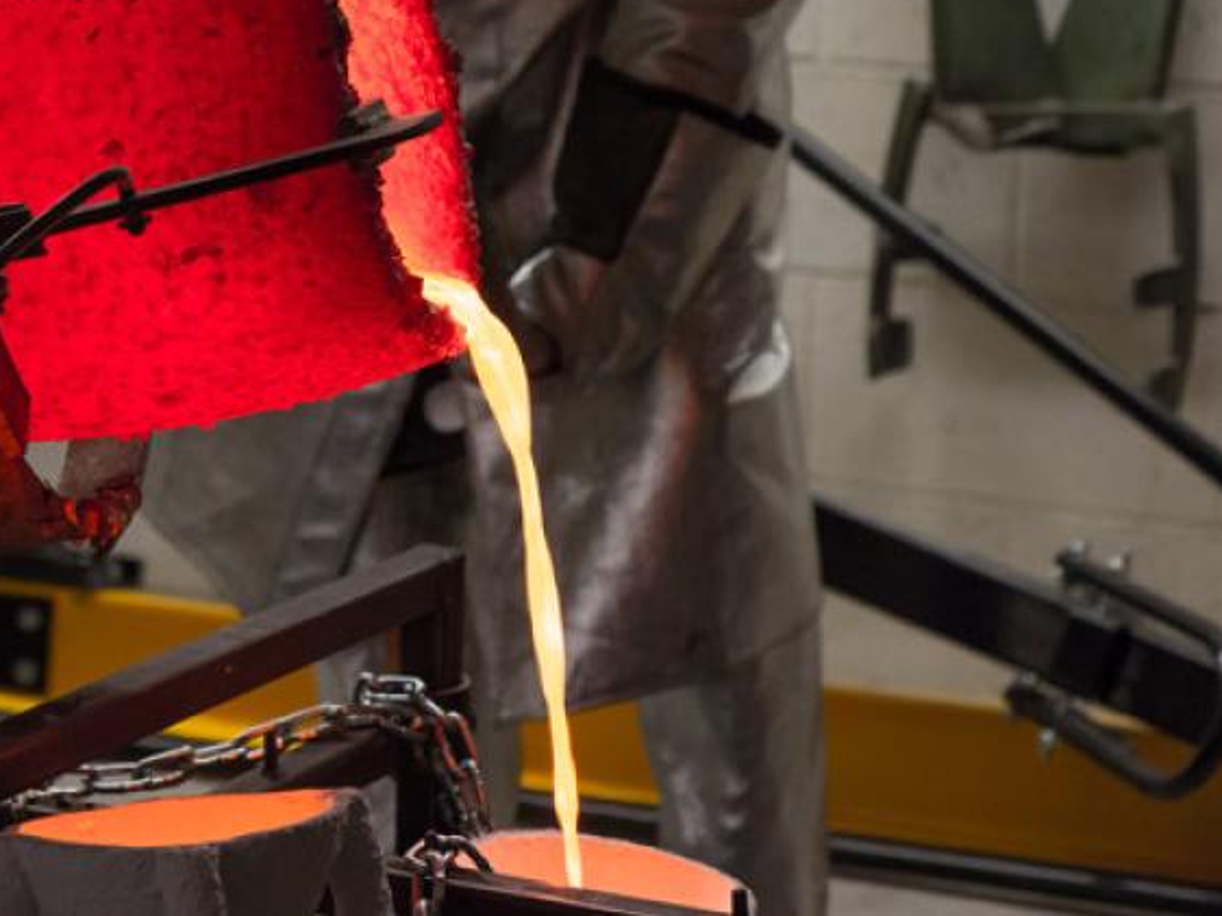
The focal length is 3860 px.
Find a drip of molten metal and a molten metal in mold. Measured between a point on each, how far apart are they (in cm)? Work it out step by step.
Drip of molten metal: at (535, 553), depth ≈ 251.3 cm
Molten metal in mold: at (181, 819), depth ≈ 220.3 cm
Offset across the image ≈ 26.7 cm
Depth offset = 251.3 - 220.3 = 31.0 cm
Distance = √(offset across the image² + depth offset²) = √(26.7² + 31.0²) = 40.9 cm
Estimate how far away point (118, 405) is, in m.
2.022
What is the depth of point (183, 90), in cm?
197.1
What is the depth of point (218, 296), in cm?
198.2
